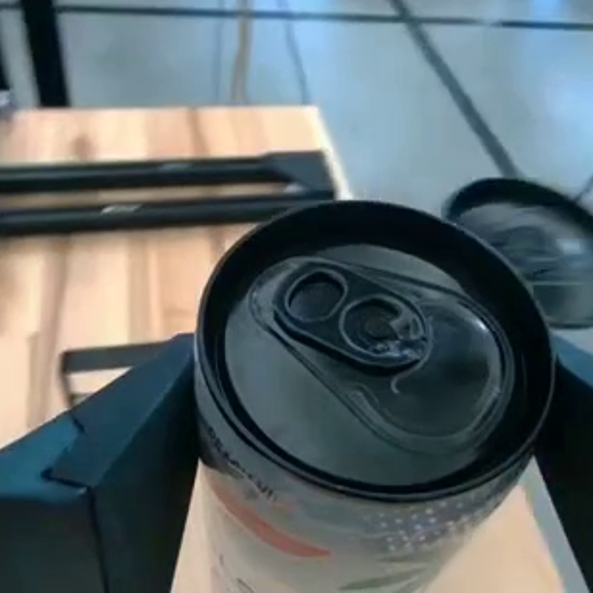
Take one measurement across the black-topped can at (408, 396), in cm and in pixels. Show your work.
True span ≈ 5.2 cm
Edge pixels: (195, 396), (551, 396)
Apparent span = 551 - 195 = 356 px
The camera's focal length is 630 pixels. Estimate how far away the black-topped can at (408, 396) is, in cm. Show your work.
Distance from the camera = focal length * true span / apparent span = 630 * 5.2 / 356 = 9.2 cm
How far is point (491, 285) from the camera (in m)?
0.10
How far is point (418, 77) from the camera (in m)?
2.52
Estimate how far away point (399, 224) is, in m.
0.11
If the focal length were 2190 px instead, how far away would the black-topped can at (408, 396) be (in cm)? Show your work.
Distance from the camera = focal length * true span / apparent span = 2190 * 5.2 / 356 = 32.0 cm
